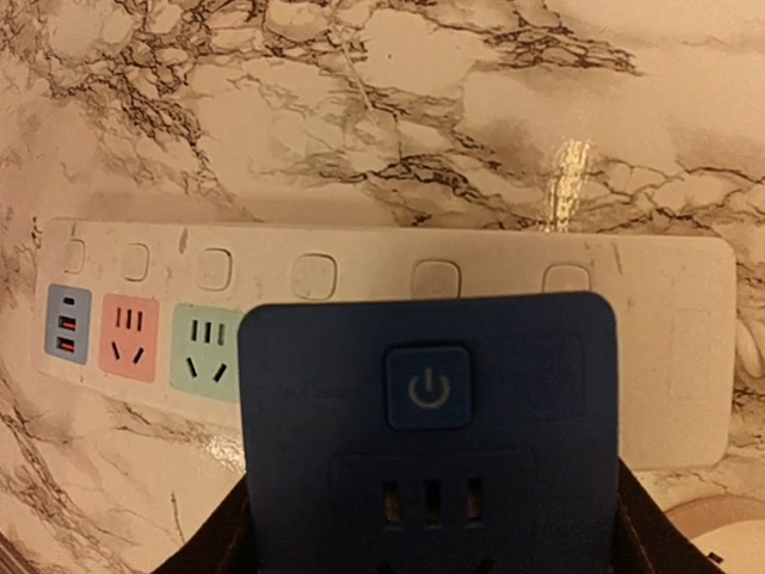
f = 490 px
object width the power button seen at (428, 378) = 1.2 cm.
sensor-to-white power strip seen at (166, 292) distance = 17.2 cm.
